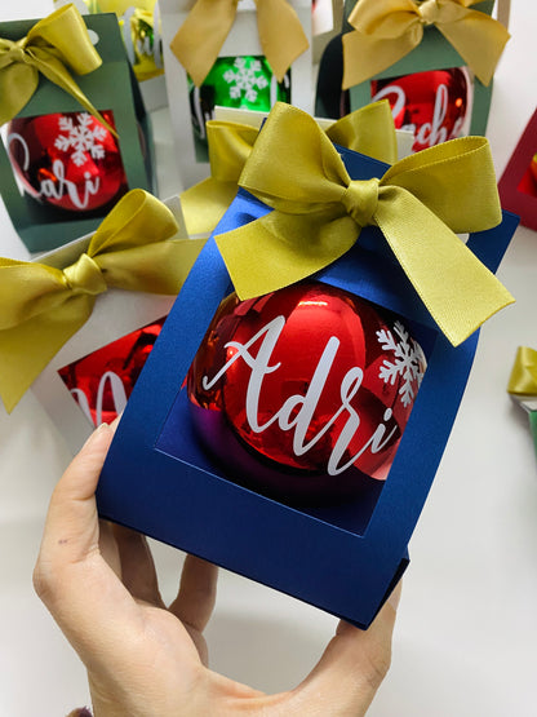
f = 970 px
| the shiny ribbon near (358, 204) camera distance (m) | 0.317 |
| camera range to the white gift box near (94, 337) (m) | 0.404 |
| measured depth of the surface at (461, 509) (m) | 0.452 |
